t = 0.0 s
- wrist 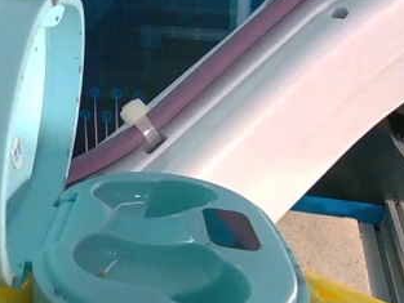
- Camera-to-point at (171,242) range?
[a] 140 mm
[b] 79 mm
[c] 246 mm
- [b]
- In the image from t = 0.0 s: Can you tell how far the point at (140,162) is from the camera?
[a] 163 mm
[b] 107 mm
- [a]
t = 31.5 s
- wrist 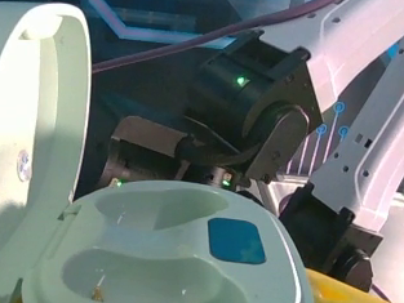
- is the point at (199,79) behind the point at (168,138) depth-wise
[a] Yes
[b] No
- [a]
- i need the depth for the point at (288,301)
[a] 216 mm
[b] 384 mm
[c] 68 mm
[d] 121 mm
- [c]
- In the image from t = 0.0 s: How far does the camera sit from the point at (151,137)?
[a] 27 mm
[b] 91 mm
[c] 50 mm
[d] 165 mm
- [d]
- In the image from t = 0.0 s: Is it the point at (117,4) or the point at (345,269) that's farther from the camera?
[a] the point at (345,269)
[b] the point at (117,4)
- [b]
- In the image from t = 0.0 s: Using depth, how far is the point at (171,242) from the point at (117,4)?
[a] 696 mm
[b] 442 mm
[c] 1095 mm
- [a]
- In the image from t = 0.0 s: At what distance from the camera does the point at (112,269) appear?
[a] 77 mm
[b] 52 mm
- [a]
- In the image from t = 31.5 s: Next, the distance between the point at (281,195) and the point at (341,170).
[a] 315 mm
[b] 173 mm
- [a]
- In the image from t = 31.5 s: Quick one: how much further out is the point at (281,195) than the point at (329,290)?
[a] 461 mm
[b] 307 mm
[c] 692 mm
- [c]
